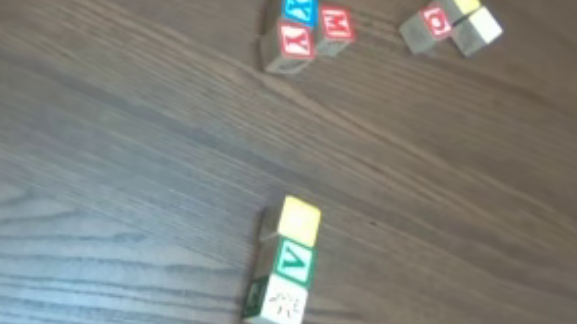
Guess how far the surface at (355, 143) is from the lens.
about 22.3 inches
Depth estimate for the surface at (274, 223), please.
about 19.0 inches
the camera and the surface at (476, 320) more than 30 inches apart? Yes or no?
no
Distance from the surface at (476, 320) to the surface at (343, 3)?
about 11.7 inches
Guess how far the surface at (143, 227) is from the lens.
about 17.6 inches
